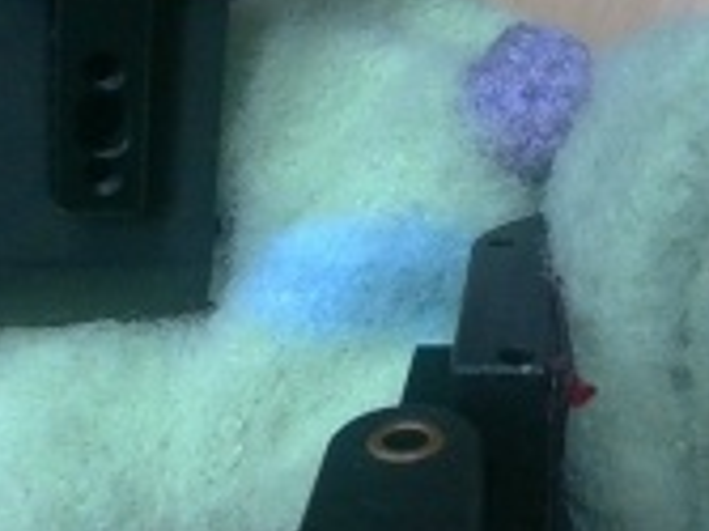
(1) Who's farther from the camera here, the spot at (x=677, y=511) or the spot at (x=392, y=99)? Answer in JSON.
Solution: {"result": "spot at (x=392, y=99)"}
(2) Now find how far the spot at (x=528, y=477) is from the fuzzy glove at (x=346, y=269). Use centimeters. Answer in JSON.
Solution: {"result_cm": 3.4}
(3) From this vantage point, how far off is the fuzzy glove at (x=346, y=269)? Use centimeters. Answer in JSON.
Solution: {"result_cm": 9.8}
(4) At what distance from the camera does the spot at (x=316, y=201) appear? Use centimeters. Answer in JSON.
Solution: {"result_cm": 10.0}
(5) Which is nearer to the camera, would you say: the spot at (x=528, y=477) or the spot at (x=163, y=460)? Answer in JSON.
Solution: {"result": "spot at (x=528, y=477)"}
(6) What is the depth value of the spot at (x=146, y=104)? Use centimeters. Answer in JSON.
Solution: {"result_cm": 8.6}
(7) What's the depth to the spot at (x=477, y=269)? Use centimeters. Answer in JSON.
Solution: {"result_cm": 8.8}
